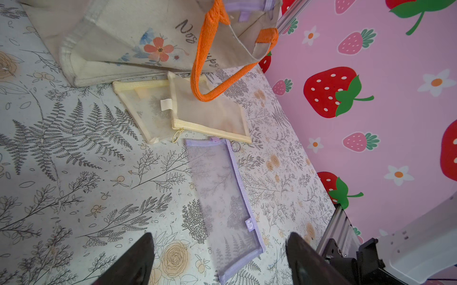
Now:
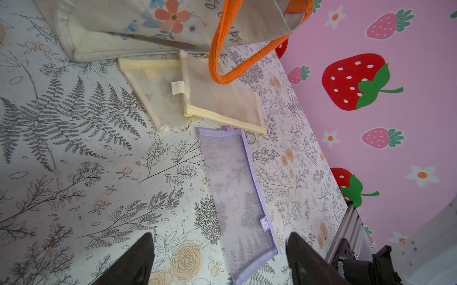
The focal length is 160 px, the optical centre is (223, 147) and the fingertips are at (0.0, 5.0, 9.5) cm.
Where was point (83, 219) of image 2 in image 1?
[81, 221]
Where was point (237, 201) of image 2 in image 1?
[223, 204]
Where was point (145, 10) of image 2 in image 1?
[135, 46]
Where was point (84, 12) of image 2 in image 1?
[84, 47]
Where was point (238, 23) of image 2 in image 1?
[214, 53]
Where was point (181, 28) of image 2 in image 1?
[167, 58]
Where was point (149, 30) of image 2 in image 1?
[139, 60]
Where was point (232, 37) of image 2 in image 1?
[211, 63]
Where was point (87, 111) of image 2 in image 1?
[85, 128]
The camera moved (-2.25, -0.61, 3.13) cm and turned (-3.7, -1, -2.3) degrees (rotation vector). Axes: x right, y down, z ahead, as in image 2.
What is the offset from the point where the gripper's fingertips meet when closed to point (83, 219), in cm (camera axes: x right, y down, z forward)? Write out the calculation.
Same point in image 1: (81, 221)
Lens distortion: small
Corrected for the turn = (81, 221) rotated by (3.7, 1, 2.3) degrees = (87, 202)
Parallax in y = 202 − 219 = -17 px
Pixels from centre = 202 − 147 = 55 px
Depth = (focal length × move down − pixels from centre × move ahead) / parallax = (160 × (-0.61) − 55 × 3.13) / (-17) = (-97.6 − 172.15) / (-17) = -269.75 / (-17) = 15.9 cm
Right of the camera ≈ -14.0 cm
Down from the camera ≈ 6.7 cm
From the fingertips = (right, down, depth) − fingertips = (-14.0, 6.7, 15.9) − (0.0, 5.0, 9.5) = (-14.0, 1.7, 6.4) cm
If I closed now, would that point be between the fingertips? no
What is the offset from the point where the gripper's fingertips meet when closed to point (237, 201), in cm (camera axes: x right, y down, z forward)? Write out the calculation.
Same point in image 1: (223, 204)
Lens distortion: small
Corrected for the turn = (223, 204) rotated by (3.7, 1, 2.3) degrees = (224, 193)
Parallax in x = 224 − 237 = -13 px
Pixels from centre = 224 − 223 = 1 px
Depth = (focal length × move right − pixels from centre × move ahead) / parallax = (160 × (-2.25) − 1 × 3.13) / (-13) = (-360 − 3.13) / (-13) = -363.13 / (-13) = 27.9 cm
Right of the camera ≈ 2.4 cm
Down from the camera ≈ 8.7 cm
From the fingertips = (right, down, depth) − fingertips = (2.4, 8.7, 27.9) − (0.0, 5.0, 9.5) = (2.4, 3.7, 18.4) cm
If I closed now, would that point be between the fingertips? no
